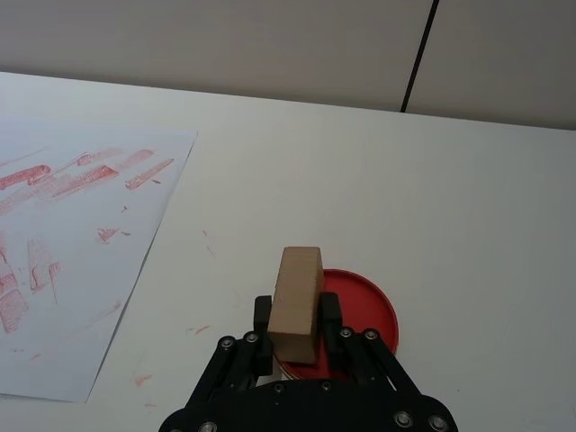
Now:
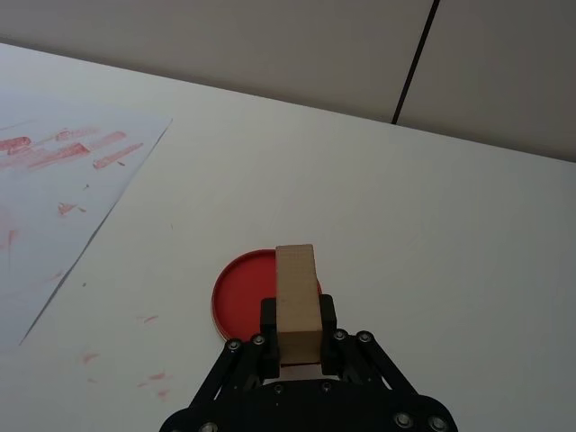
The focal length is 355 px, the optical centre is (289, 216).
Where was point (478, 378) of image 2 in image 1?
[556, 359]
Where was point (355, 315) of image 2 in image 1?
[417, 311]
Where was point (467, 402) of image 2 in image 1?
[553, 386]
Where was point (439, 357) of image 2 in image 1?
[512, 343]
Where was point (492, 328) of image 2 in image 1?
[556, 307]
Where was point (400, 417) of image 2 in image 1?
on the gripper
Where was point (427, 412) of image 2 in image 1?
on the gripper
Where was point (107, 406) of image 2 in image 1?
out of view
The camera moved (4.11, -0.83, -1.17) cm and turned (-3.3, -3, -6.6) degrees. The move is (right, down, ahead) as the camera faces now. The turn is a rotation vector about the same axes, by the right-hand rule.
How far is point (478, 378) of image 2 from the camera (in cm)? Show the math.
Same point in image 1: (556, 359)
Lens distortion: small
With the camera's turn undone = (556, 359) rotated by (3.3, 3, 6.6) degrees = (562, 372)
Disparity in x = 562 − 478 = 84 px
Pixels from centre = 562 − 289 = 273 px
Depth = (focal length × move right − pixels from centre × move ahead) ÷ disparity = (355 × 4.11 − 273 × (-1.17)) ÷ 84 = (1459.05 − (-319.41)) ÷ 84 = 1778.46 ÷ 84 = 21.2 cm
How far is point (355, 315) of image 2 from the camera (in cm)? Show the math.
Same point in image 1: (417, 311)
Lens distortion: small
With the camera's turn undone = (417, 311) rotated by (3.3, 3, 6.6) degrees = (426, 306)
Disparity in x = 426 − 355 = 71 px
Pixels from centre = 426 − 289 = 137 px
Depth = (focal length × move right − pixels from centre × move ahead) ÷ disparity = (355 × 4.11 − 137 × (-1.17)) ÷ 71 = (1459.05 − (-160.29)) ÷ 71 = 1619.34 ÷ 71 = 22.8 cm
